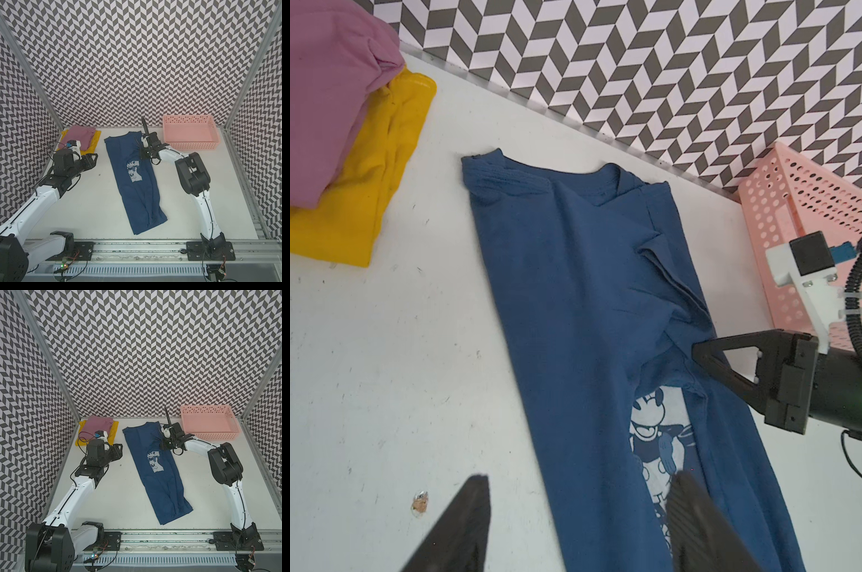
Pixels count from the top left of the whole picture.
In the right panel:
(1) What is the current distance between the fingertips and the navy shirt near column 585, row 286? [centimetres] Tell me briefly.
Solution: About 26.6 centimetres straight-line.
